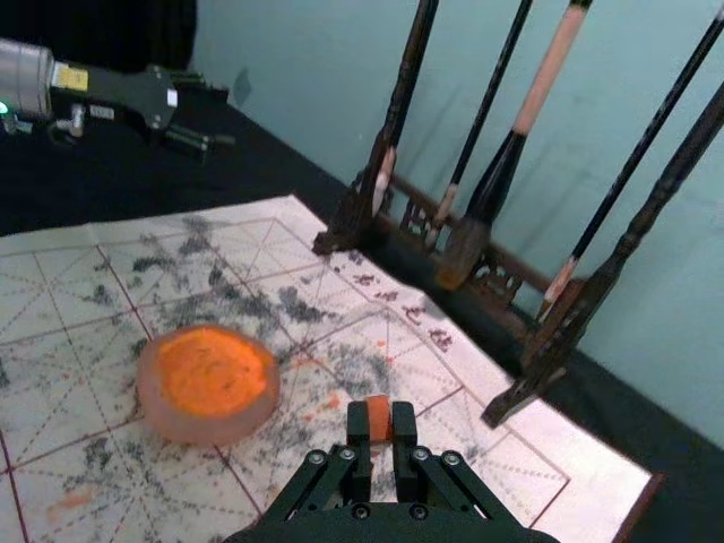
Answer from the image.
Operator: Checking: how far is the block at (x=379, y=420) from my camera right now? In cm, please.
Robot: 15.4 cm
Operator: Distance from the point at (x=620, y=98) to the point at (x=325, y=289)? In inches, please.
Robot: 12.6 in
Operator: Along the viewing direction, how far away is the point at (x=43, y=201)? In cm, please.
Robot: 44.7 cm
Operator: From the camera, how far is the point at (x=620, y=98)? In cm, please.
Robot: 39.4 cm
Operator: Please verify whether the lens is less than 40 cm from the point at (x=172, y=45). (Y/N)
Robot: N
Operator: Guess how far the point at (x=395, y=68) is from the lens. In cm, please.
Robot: 56.7 cm
